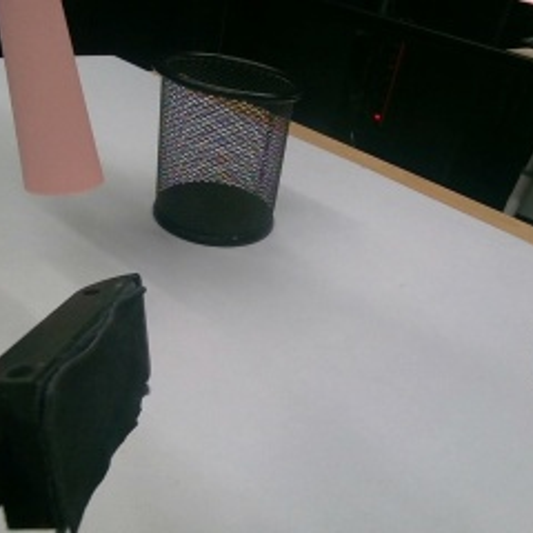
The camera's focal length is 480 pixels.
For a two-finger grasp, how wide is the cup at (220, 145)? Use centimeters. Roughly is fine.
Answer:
8 centimeters, roughly.
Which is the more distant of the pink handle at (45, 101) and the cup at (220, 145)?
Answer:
The cup lies farther out.
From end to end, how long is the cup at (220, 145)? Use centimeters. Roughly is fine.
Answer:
12 centimeters or so.
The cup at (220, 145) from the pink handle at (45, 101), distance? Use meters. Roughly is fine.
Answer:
Around 0.11 meters, point to point.
